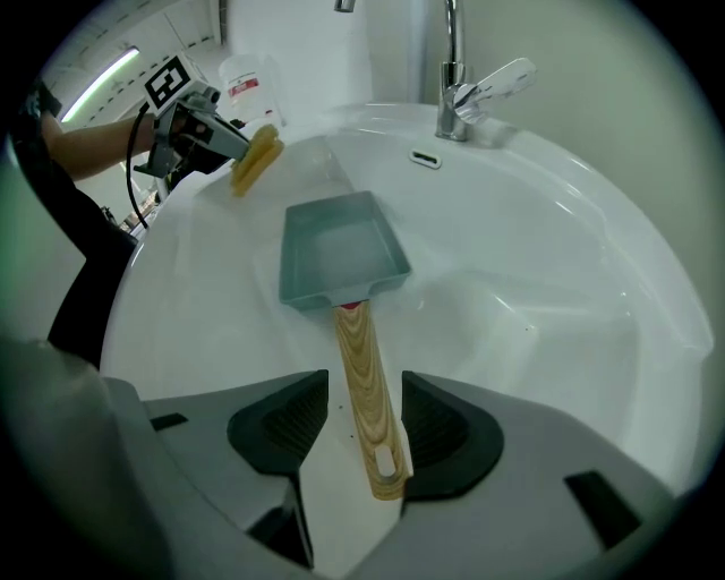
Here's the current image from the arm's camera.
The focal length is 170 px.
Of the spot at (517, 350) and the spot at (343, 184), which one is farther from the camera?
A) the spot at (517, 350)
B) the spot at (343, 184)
B
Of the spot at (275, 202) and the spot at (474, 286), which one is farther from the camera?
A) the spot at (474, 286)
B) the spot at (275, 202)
B
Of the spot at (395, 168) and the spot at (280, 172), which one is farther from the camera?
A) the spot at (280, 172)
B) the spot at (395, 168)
A
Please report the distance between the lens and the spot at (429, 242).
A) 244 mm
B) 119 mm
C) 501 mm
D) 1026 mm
A
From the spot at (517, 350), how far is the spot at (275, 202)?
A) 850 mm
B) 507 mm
B
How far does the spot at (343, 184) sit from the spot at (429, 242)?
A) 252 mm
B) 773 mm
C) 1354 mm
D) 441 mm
A
